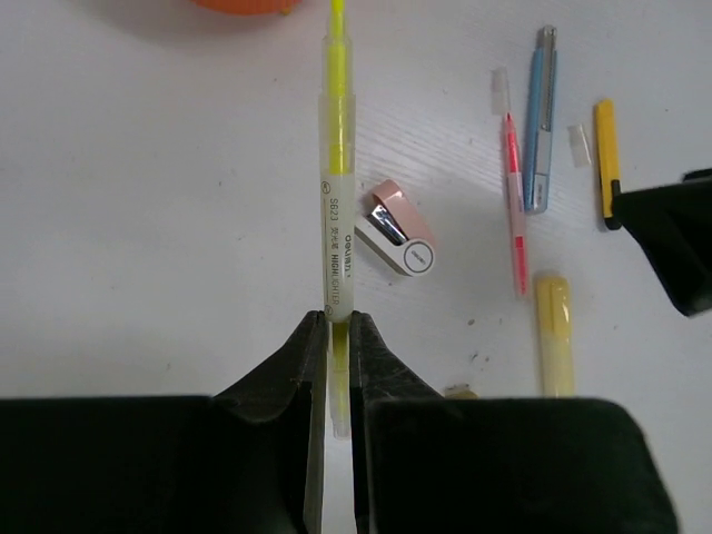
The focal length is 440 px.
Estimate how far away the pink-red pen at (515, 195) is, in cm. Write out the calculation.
Actual size ~ 14.0 cm
Edge pixels: (510, 113), (523, 296)
Size in the image = sqrt((523 - 510)**2 + (296 - 113)**2) = 183 px
Distance from the camera = focal length * actual size / size in the image = 440 * 14.0 / 183 = 33.7 cm
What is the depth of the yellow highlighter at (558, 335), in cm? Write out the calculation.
Actual size ~ 2.3 cm
Edge pixels: (539, 336), (570, 335)
Size in the image = sqrt((570 - 539)**2 + (336 - 335)**2) = 31 px
Distance from the camera = focal length * actual size / size in the image = 440 * 2.3 / 31 = 32.6 cm
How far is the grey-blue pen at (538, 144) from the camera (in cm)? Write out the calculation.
Actual size ~ 14.2 cm
Edge pixels: (533, 213), (547, 25)
Size in the image = sqrt((547 - 533)**2 + (213 - 25)**2) = 189 px
Distance from the camera = focal length * actual size / size in the image = 440 * 14.2 / 189 = 33.1 cm
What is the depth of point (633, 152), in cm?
35.0
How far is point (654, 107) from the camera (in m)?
0.351
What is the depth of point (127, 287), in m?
0.285
